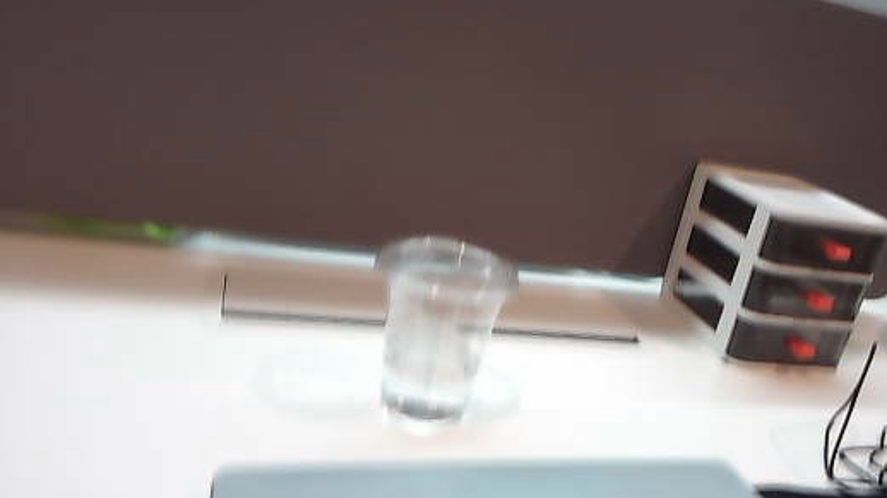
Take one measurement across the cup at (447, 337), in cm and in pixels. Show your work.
True size ≈ 12.3 cm
Endpoints: (447, 238), (447, 420)
Size in pixels = 420 - 238 = 182 px
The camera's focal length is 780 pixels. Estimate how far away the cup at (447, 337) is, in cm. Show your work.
Depth = focal length × true size / size in pixels = 780 × 12.3 / 182 = 52.7 cm
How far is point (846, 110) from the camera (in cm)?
84.0
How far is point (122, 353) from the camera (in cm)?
52.7
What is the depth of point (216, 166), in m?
0.686
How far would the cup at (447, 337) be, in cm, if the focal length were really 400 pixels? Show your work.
Depth = focal length × true size / size in pixels = 400 × 12.3 / 182 = 27.0 cm
